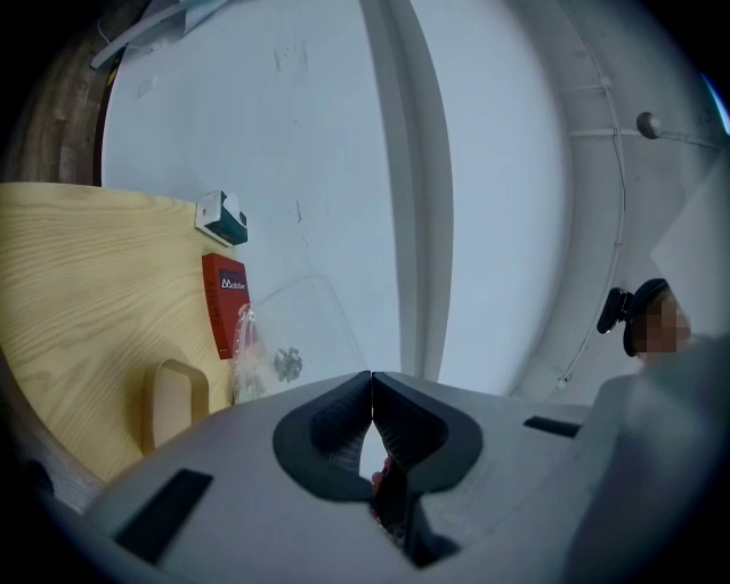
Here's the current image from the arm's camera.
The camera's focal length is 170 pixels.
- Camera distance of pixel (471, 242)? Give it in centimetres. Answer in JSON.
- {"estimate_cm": 57.9}
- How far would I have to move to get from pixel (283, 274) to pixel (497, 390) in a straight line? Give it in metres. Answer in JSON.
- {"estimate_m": 2.119}
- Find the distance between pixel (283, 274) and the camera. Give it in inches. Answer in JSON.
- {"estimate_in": 22.4}
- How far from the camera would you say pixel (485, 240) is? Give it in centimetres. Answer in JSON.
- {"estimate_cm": 59.7}
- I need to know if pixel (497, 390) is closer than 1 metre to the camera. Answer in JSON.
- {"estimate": false}
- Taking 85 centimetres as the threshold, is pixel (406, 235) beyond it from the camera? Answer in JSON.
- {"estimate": false}
